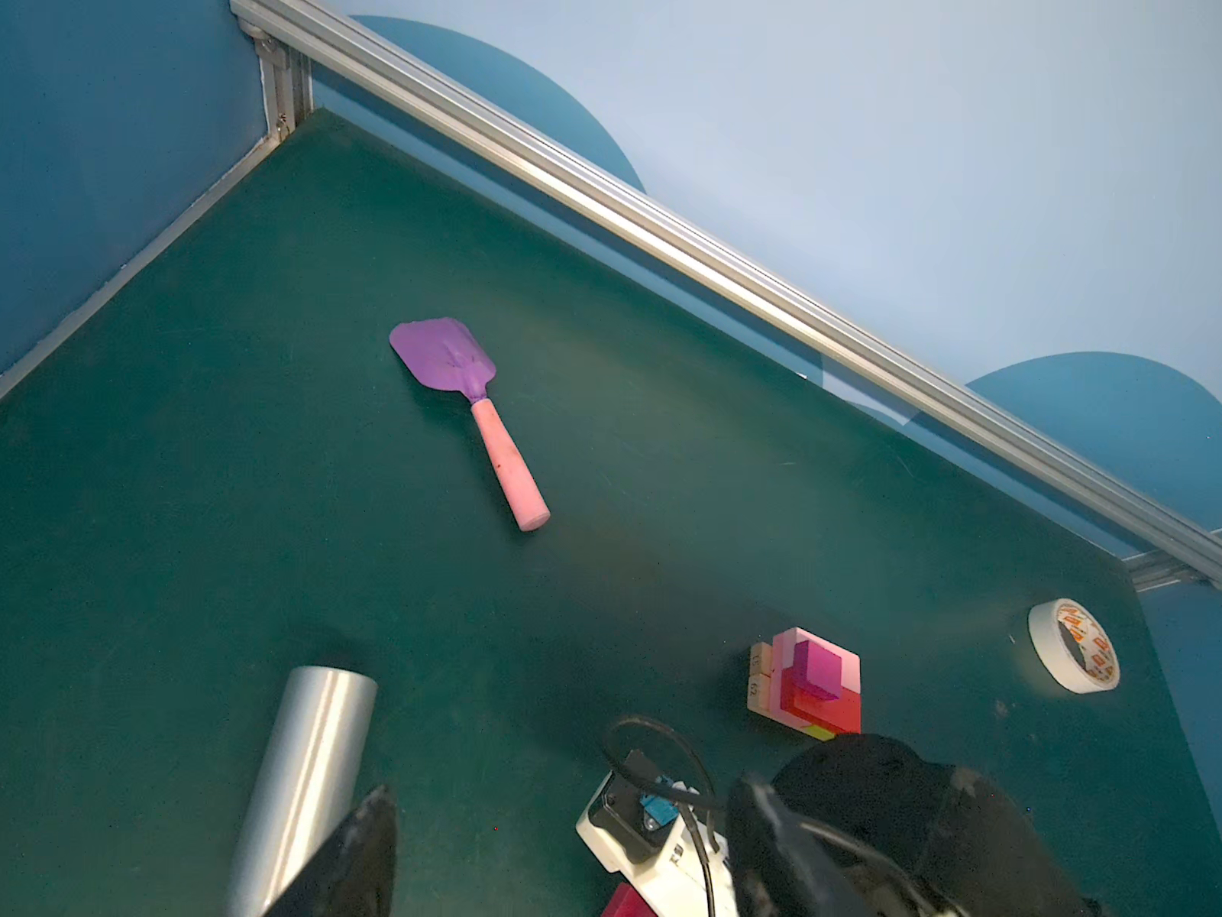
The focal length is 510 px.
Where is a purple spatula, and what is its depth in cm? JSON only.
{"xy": [436, 345], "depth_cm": 40.5}
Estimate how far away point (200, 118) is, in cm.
42.9
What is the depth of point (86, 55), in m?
0.340
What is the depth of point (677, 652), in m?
0.396
